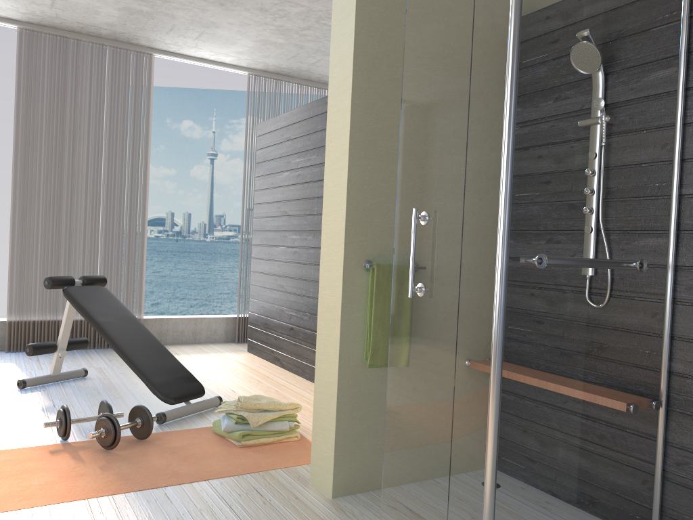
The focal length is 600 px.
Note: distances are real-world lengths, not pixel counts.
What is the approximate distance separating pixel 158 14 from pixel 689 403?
14.5 feet

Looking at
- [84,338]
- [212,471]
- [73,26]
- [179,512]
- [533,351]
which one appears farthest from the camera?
[73,26]

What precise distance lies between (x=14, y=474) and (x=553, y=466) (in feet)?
7.10

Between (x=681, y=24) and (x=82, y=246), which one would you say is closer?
(x=681, y=24)

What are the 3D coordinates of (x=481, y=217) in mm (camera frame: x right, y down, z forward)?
(401, -128, 1782)

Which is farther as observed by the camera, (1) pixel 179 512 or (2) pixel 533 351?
(1) pixel 179 512

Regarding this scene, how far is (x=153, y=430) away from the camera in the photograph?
3.19m

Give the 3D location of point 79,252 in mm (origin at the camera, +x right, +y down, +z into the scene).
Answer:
(-2374, -63, 5336)

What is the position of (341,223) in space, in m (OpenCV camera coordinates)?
(-0.02, -0.15, 2.44)

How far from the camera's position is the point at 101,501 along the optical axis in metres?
2.32

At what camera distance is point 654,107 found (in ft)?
6.67

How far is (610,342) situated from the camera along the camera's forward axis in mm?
1965

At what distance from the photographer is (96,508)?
7.40 feet

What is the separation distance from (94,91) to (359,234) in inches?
154

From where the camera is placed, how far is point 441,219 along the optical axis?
6.37ft

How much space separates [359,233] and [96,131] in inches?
150

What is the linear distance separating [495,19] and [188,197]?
34.4 metres

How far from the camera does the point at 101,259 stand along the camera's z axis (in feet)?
17.8

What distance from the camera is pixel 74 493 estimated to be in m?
2.36

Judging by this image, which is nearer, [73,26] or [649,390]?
[649,390]

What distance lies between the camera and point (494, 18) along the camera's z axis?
1762 millimetres

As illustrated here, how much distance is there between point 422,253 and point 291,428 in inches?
59.9

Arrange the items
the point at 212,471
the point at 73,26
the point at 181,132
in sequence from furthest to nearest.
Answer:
the point at 181,132, the point at 73,26, the point at 212,471
